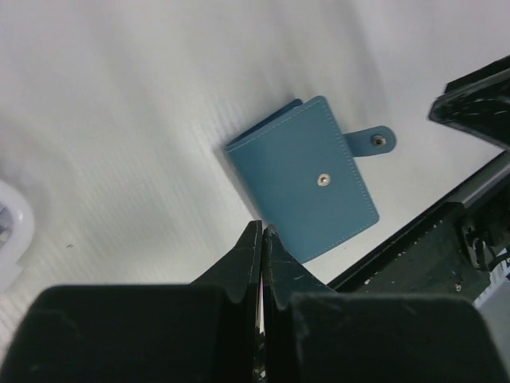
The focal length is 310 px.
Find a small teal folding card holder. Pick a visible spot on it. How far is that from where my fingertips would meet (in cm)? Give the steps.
Where the fingertips would meet: pixel (261, 232), depth ≈ 14.9 cm
Small teal folding card holder: pixel (292, 161), depth ≈ 21.0 cm
Forward = object depth - fingertip depth = 21.0 - 14.9 = 6.1 cm
Right of the fingertips ≈ 2.2 cm
Down from the fingertips ≈ -4.0 cm
Distance = √(forward² + right² + down²) = √(6.1² + 2.2² + (-4.0)²) = 7.6 cm
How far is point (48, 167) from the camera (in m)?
0.178
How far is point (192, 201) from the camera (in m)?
0.215
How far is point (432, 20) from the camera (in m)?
0.298
